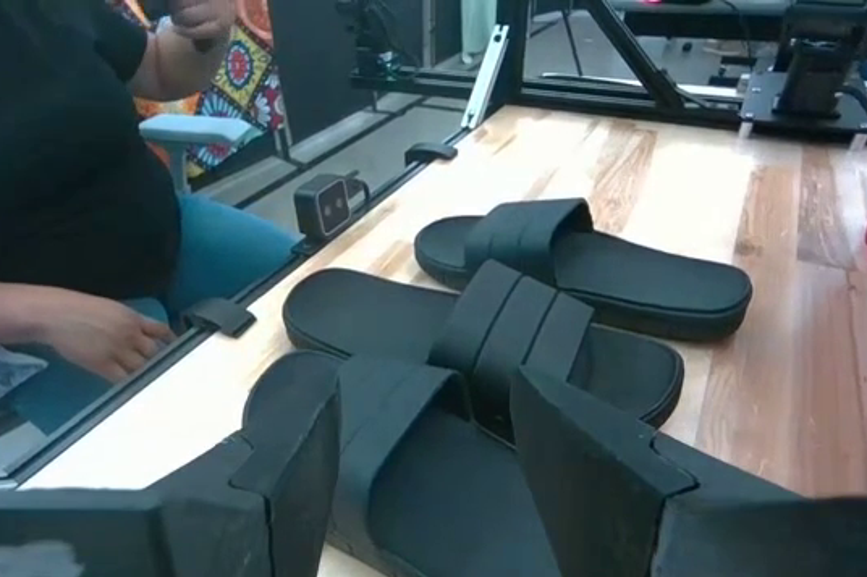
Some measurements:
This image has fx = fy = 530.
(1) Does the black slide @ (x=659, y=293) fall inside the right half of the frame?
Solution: yes
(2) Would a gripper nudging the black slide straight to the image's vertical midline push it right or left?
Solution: left
